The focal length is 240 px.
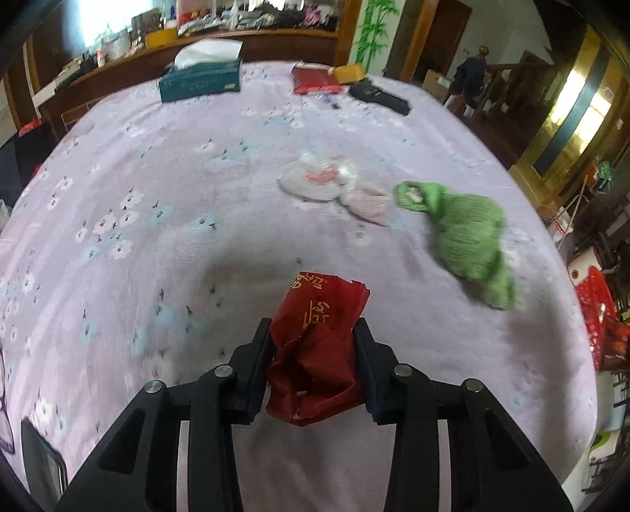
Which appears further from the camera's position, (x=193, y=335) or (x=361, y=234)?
(x=361, y=234)

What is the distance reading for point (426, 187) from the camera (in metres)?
0.214

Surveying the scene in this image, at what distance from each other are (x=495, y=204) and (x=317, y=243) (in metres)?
0.159

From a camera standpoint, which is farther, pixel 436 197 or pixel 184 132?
pixel 184 132

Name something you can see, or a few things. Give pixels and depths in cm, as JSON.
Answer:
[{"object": "crumpled red wrapper", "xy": [317, 346], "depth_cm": 9.9}, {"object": "yellow tape roll", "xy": [349, 73], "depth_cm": 37.0}, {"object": "green towel", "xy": [469, 240], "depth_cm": 15.5}]

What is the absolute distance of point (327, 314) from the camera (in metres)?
0.113

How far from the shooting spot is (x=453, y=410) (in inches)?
2.37

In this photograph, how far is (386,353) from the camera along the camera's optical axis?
0.088m

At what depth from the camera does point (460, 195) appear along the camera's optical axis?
0.180 metres

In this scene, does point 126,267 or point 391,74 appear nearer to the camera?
point 126,267

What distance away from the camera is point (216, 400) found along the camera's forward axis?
0.061m

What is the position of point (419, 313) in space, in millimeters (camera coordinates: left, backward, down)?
(-80, -168, 38)

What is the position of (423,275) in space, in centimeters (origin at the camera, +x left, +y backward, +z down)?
(-9.1, -18.6, 1.0)

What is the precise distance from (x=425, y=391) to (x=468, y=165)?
36.9cm

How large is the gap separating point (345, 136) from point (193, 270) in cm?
23.7

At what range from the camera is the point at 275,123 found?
274mm

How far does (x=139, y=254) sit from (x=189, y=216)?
0.054 meters

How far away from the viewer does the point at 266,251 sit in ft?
0.584
